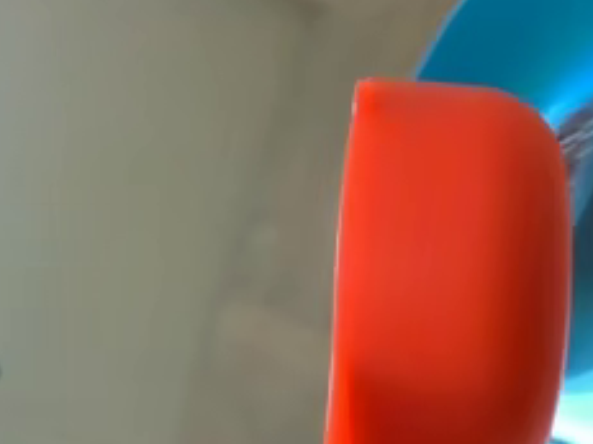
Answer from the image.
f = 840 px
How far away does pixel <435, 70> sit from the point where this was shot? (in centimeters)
approx. 36.6 cm
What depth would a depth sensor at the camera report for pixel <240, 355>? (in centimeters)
approx. 89.6 cm
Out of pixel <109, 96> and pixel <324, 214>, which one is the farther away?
pixel <109, 96>
